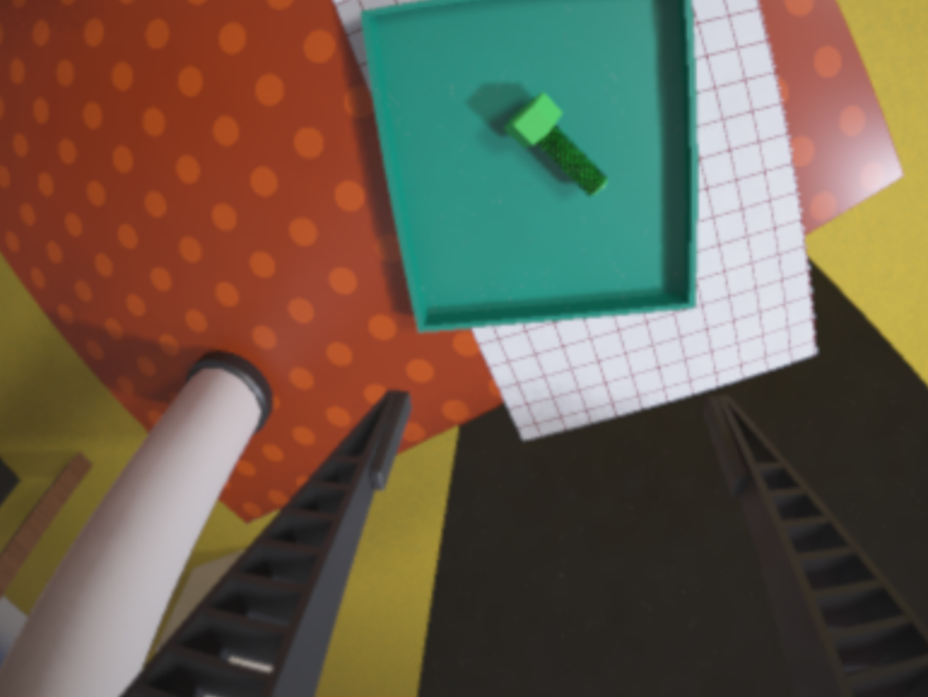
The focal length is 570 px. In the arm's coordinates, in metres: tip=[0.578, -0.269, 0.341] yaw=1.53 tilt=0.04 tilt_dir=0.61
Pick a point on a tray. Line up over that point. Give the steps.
Tray: at (514, 201)
Spot straight below the gripper: (543, 140)
Error right in the picture ≈ -0.020 m
Error up in the picture ≈ -0.049 m
Picture right, in the arm's axes = (cos(yaw), sin(yaw)) = (cos(1.53), sin(1.53)) = (0.041, 0.999)
Picture up, in the arm's axes = (-sin(yaw), cos(yaw)) = (-0.999, 0.041)
Move = error right × picture right + error up × picture up = -0.020 × (0.041, 0.999) + (-0.049) × (-0.999, 0.041) = (0.048, -0.022) m
Goal = tip + move = (0.578, -0.269) + (0.048, -0.022) = (0.626, -0.291) m
Distance to move = √(0.048² + (-0.022)²) = 0.053 m
Lined up to begin with (within 0.02 m)? 0.053 ≥ 0.02, so no
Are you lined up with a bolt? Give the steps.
Bolt: at (543, 133)
Spot straight below the gripper: (543, 140)
Error right in the picture ≈ 0.000 m
Error up in the picture ≈ 0.007 m
Picture right, in the arm's axes = (cos(yaw), sin(yaw)) = (cos(1.53), sin(1.53)) = (0.041, 0.999)
Picture up, in the arm's axes = (-sin(yaw), cos(yaw)) = (-0.999, 0.041)
Move = error right × picture right + error up × picture up = 0.000 × (0.041, 0.999) + 0.007 × (-0.999, 0.041) = (-0.007, 0.000) m
Goal = tip + move = (0.578, -0.269) + (-0.007, 0.000) = (0.571, -0.269) m
Distance to move = √((-0.007)² + 0.000²) = 0.007 m
Lined up (within 0.02 m)? 0.007 < 0.02, so yes
